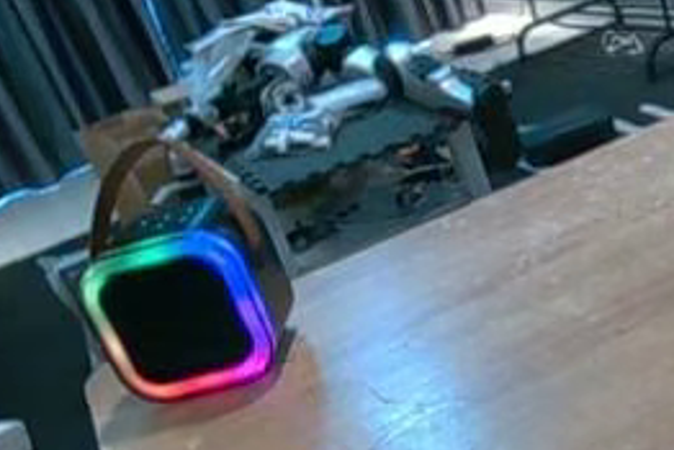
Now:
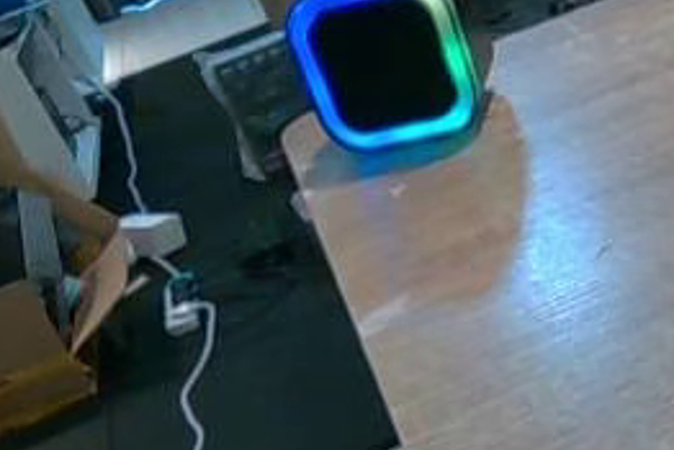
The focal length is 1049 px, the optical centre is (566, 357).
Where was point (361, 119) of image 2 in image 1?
[158, 371]
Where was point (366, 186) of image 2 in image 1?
[164, 439]
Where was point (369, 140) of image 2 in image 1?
[167, 390]
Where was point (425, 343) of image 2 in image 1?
out of view
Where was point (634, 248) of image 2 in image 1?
out of view
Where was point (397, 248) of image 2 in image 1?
out of view
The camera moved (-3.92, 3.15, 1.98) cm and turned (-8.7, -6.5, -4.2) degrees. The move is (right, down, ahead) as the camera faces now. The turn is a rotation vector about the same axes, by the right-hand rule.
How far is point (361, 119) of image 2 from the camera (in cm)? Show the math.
Same point in image 1: (158, 371)
Lens distortion: small
With the camera's turn undone = (158, 371) rotated by (8.7, 6.5, 4.2) degrees = (292, 188)
Shift in x = 292 - 361 = -69 px
Pixels from centre = 292 - 566 = -274 px
Depth = (focal length * move right - pixels from centre * move ahead) / shift = (1049 * (-3.92) - (-274) * 1.98) / (-69) = (-4112.08 - (-542.52)) / (-69) = -3569.56 / (-69) = 51.7 cm
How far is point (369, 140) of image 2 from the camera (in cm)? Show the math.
Same point in image 1: (167, 390)
Lens distortion: small
With the camera's turn undone = (167, 390) rotated by (8.7, 6.5, 4.2) degrees = (300, 207)
Shift in x = 300 - 369 = -69 px
Pixels from centre = 300 - 566 = -266 px
Depth = (focal length * move right - pixels from centre * move ahead) / shift = (1049 * (-3.92) - (-266) * 1.98) / (-69) = (-4112.08 - (-526.68)) / (-69) = -3585.4 / (-69) = 52.0 cm
